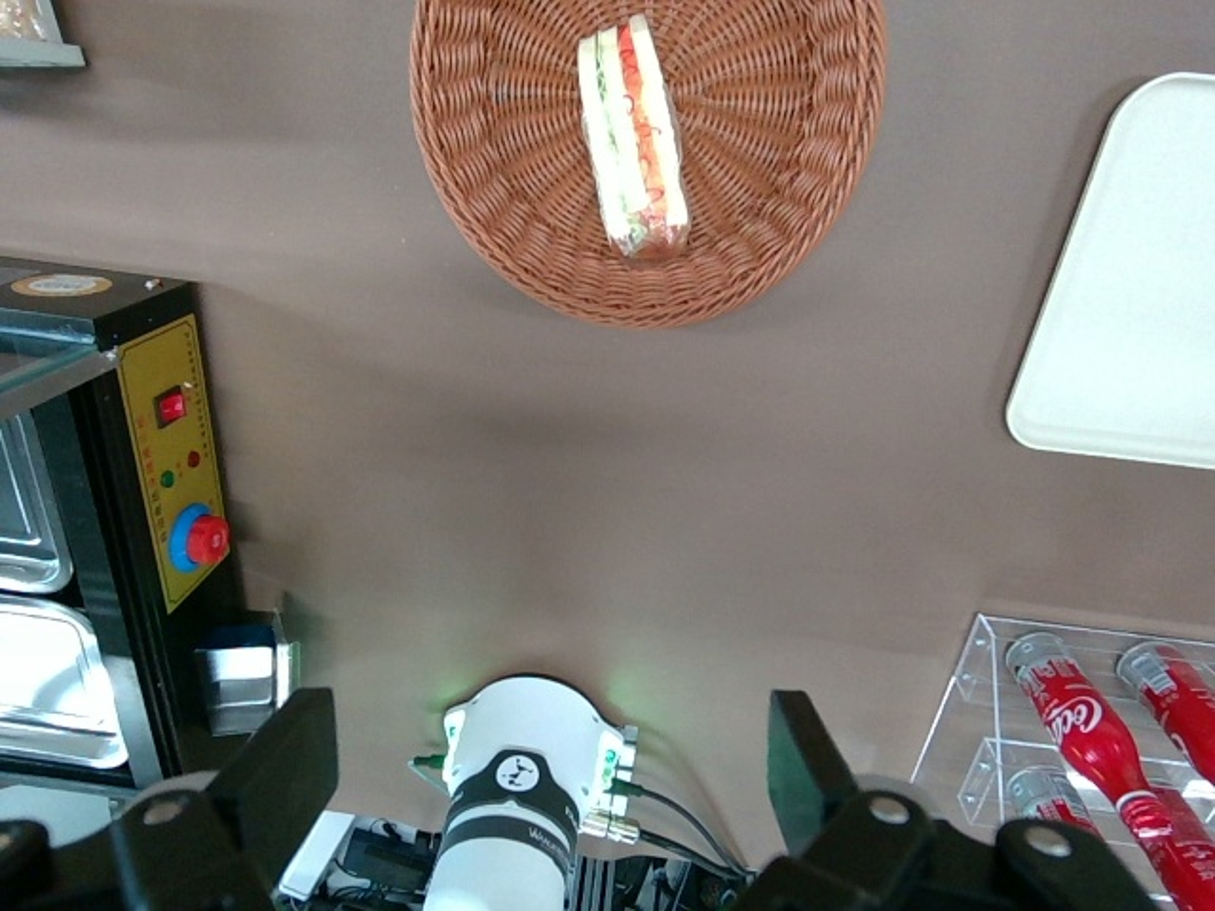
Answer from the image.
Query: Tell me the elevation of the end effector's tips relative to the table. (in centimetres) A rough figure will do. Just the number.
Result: 44
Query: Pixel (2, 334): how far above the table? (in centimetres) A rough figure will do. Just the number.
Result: 13
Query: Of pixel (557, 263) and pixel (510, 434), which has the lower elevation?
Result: pixel (510, 434)
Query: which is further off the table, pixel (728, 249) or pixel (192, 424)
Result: pixel (192, 424)
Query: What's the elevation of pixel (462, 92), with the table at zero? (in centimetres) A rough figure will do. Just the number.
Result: 2
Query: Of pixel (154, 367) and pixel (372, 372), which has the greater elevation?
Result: pixel (154, 367)
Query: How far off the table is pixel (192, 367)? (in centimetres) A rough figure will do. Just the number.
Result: 3
